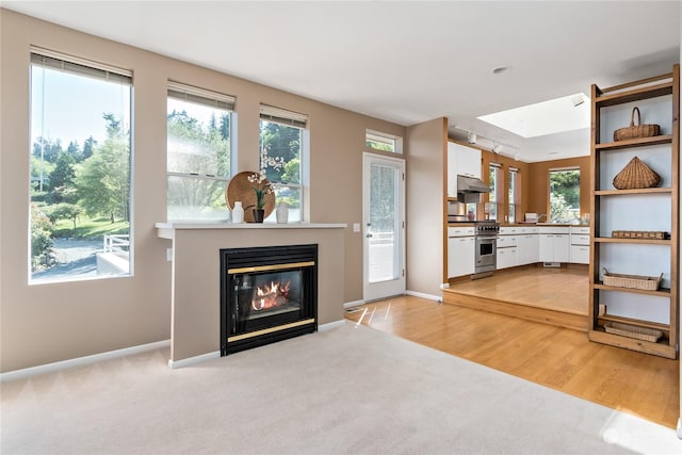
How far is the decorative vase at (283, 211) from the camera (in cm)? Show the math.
Opposite edges: (282, 201), (282, 223)
Physical span ≈ 22.2 cm
Span in the image = 223 - 201 = 22 px
Focal length ≈ 350 px
Distance = focal length · physical span / span in the image = 350 · 22.2 / 22 = 353.2 cm
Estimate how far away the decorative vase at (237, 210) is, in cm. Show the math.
Opposite edges: (237, 201), (237, 223)
Physical span ≈ 20.2 cm
Span in the image = 223 - 201 = 22 px
Distance = focal length · physical span / span in the image = 350 · 20.2 / 22 = 321.4 cm
